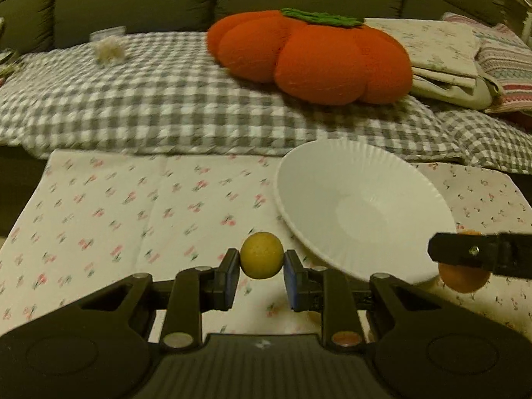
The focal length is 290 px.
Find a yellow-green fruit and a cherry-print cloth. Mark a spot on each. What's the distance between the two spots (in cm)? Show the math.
Yellow-green fruit: pixel (262, 248), depth ≈ 13.8 cm
Cherry-print cloth: pixel (102, 219), depth ≈ 27.6 cm
Gap in the image plane ≈ 17.3 cm
Depth gap = 27.6 - 13.8 = 13.8 cm
Straight-line distance = √(gap in the image plane² + depth gap²) = √(17.3² + 13.8²) = 22.1 cm
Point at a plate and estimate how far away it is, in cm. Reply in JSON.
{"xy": [362, 208], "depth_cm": 31.6}
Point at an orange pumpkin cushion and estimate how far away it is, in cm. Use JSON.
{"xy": [320, 61], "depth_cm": 33.4}
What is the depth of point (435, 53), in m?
0.505
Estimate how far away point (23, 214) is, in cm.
26.2
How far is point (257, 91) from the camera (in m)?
0.393
